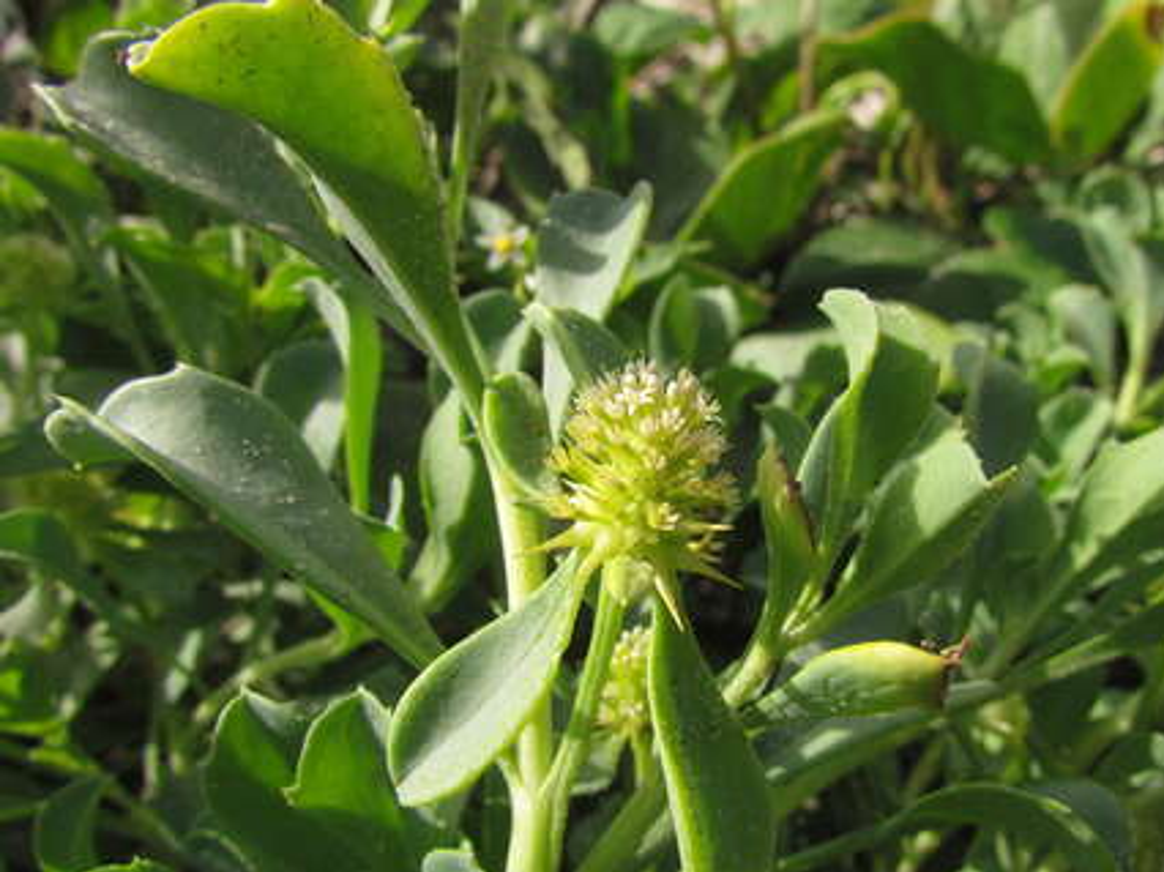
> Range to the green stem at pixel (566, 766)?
~0.190 m.
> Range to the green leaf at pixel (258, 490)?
~0.191 m.
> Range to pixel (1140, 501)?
~0.208 m.
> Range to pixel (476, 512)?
~0.219 m.
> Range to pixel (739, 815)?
~0.174 m.
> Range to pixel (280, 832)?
~0.206 m.
